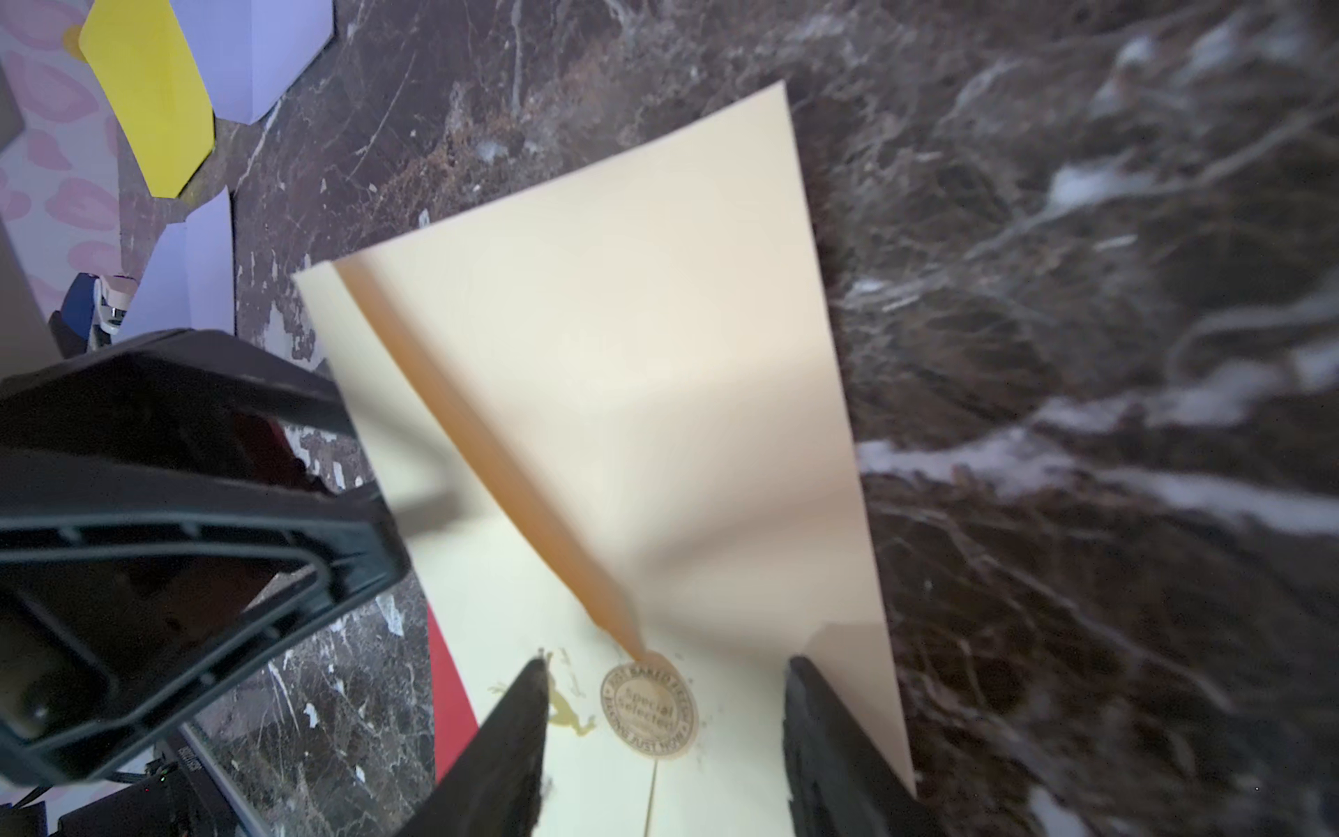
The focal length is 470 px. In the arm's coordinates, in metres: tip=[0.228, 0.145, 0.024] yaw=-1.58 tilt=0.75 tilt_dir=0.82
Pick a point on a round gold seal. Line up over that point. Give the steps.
Round gold seal: pixel (648, 705)
Spot straight below the gripper: (667, 687)
Error right in the picture ≈ -0.013 m
Error up in the picture ≈ -0.012 m
Picture right, in the arm's axes = (cos(yaw), sin(yaw)) = (cos(-1.58), sin(-1.58)) = (-0.009, -1.000)
Picture up, in the arm's axes = (-sin(yaw), cos(yaw)) = (1.000, -0.009)
Move = error right × picture right + error up × picture up = -0.013 × (-0.009, -1.000) + (-0.012) × (1.000, -0.009) = (-0.012, 0.013) m
Target = tip + move = (0.228, 0.145) + (-0.012, 0.013) = (0.216, 0.158) m
Distance to move = √((-0.012)² + 0.013²) = 0.018 m
Lined up before the move (within 0.02 m)? 0.018 < 0.02, so yes
